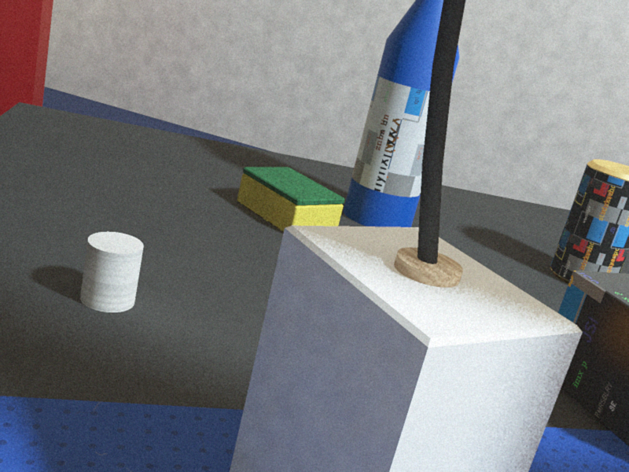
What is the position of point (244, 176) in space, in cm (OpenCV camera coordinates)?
(-7.0, -5.9, 75.4)

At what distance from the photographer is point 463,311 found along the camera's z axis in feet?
0.879

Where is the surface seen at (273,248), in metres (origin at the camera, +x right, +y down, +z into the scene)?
(-0.037, 0.012, 0.667)

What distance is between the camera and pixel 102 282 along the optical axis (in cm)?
48.6

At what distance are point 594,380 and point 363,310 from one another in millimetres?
301

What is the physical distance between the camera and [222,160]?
898 millimetres

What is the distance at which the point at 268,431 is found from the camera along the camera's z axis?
1.064 ft

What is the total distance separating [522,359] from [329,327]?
0.233ft

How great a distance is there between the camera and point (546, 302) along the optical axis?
0.697 metres

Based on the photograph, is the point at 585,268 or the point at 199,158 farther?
the point at 199,158

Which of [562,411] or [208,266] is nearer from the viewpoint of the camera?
[562,411]

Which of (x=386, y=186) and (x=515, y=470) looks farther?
(x=386, y=186)

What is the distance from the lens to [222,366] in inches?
18.24

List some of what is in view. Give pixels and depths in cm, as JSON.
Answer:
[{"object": "can", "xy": [596, 223], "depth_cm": 73.1}, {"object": "sponge", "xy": [288, 198], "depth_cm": 70.2}, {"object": "cylinder", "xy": [111, 271], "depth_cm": 48.4}]

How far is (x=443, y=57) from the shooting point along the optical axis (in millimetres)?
274

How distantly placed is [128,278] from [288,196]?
240 mm

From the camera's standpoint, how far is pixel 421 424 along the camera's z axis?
0.830 feet

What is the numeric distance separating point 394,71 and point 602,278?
1.028 feet
